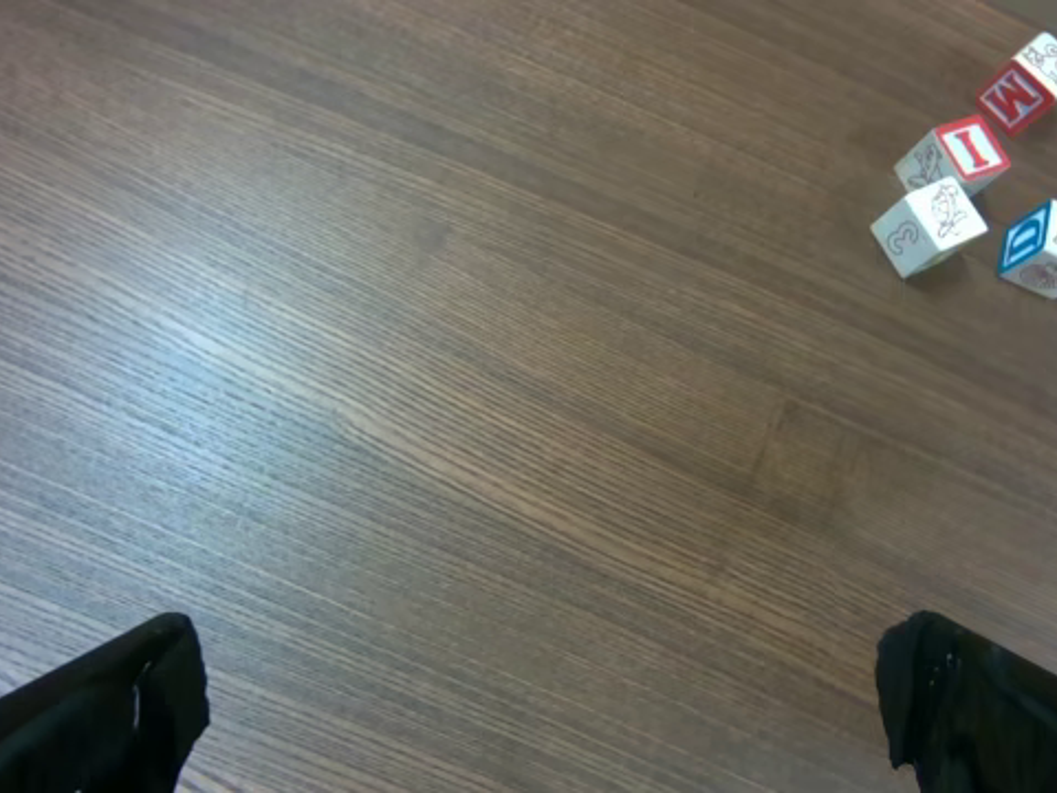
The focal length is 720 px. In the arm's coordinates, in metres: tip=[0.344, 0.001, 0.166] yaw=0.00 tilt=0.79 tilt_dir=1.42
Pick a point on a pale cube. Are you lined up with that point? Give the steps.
Pale cube: at (932, 221)
Where the gripper would land if lowered vertically: (476, 640)
Offset right in the image ≈ 0.190 m
Offset up in the image ≈ 0.176 m
Image right, in the arm's axes = (cos(yaw), sin(yaw)) = (cos(0.00), sin(0.00)) = (1.000, 0.000)
Image up, in the arm's axes = (-sin(yaw), cos(yaw)) = (0.000, 1.000)
Move = offset right × image right + offset up × image up = 0.190 × (1.000, 0.000) + 0.176 × (0.000, 1.000) = (0.190, 0.176) m
Goal = tip + move = (0.344, 0.001) + (0.190, 0.176) = (0.534, 0.177) m
Distance to move = √(0.190² + 0.176²) = 0.259 m
Lined up (within 0.02 m)? 0.259 ≥ 0.02, so no
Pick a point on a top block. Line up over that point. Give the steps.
Top block: at (1044, 69)
Where the gripper would land if lowered vertically: (476, 640)
Offset right in the image ≈ 0.266 m
Offset up in the image ≈ 0.269 m
Image right, in the arm's axes = (cos(yaw), sin(yaw)) = (cos(0.00), sin(0.00)) = (1.000, 0.000)
Image up, in the arm's axes = (-sin(yaw), cos(yaw)) = (0.000, 1.000)
Move = offset right × image right + offset up × image up = 0.266 × (1.000, 0.000) + 0.269 × (0.000, 1.000) = (0.266, 0.269) m
Goal = tip + move = (0.344, 0.001) + (0.266, 0.269) = (0.610, 0.270) m
Distance to move = √(0.266² + 0.269²) = 0.378 m
Lined up before moving (within 0.02 m)? 0.378 ≥ 0.02, so no
